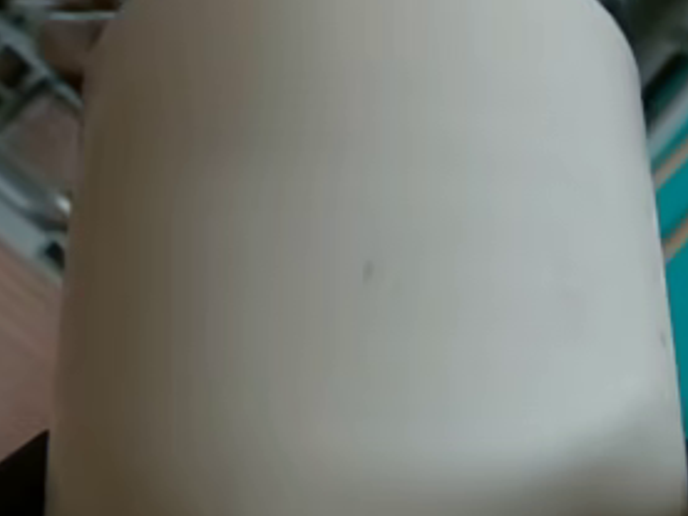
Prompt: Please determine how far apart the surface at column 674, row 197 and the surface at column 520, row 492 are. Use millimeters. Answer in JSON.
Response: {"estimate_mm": 465}

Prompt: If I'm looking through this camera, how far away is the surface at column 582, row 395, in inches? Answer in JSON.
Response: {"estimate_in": 2.9}

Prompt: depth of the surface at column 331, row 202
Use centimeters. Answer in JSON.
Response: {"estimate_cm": 7.0}

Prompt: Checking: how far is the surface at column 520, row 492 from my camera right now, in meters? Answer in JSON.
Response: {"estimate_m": 0.068}

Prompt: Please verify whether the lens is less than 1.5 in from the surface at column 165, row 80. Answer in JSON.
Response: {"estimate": false}

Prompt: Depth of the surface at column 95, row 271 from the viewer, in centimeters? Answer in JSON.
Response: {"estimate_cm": 8.0}

